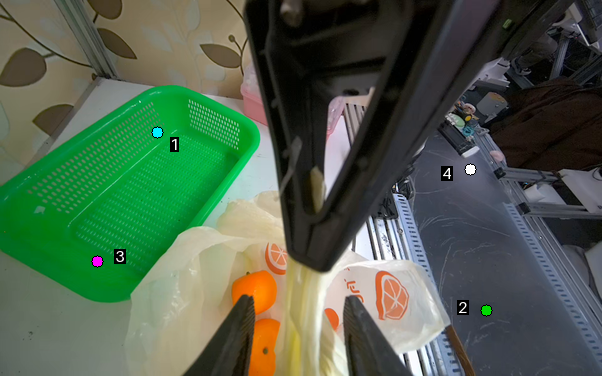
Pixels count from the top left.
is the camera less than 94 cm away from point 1 yes
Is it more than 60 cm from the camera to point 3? no
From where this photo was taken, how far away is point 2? 45.1 cm
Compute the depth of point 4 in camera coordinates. 68.4 cm
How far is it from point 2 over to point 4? 41.4 cm
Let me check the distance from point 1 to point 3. 26.9 cm
